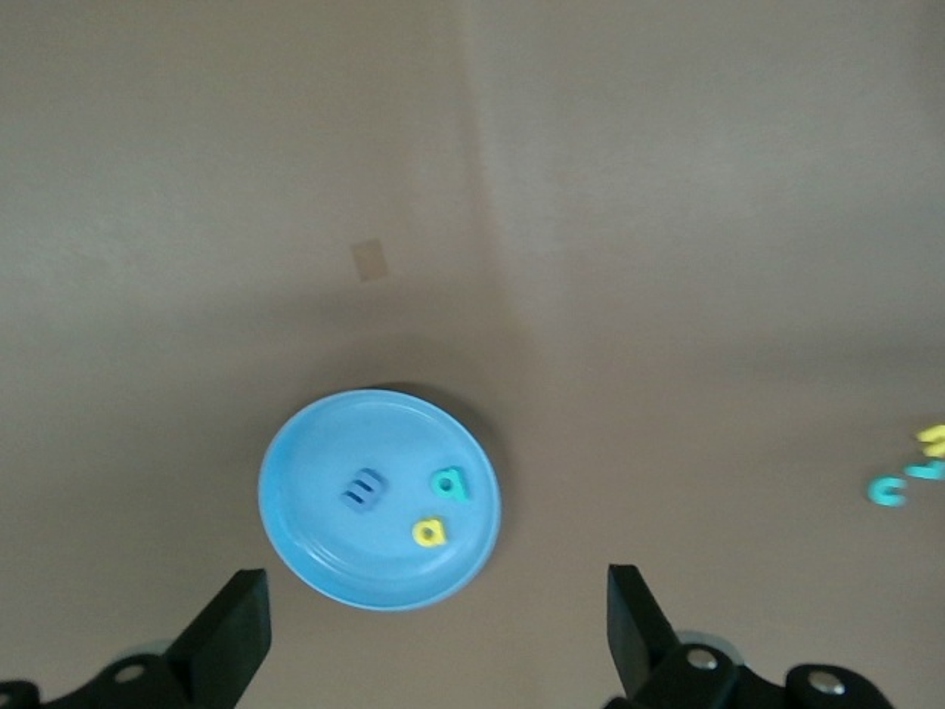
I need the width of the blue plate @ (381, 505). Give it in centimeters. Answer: About 19.8 centimeters
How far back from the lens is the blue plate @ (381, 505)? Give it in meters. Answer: About 0.490 meters
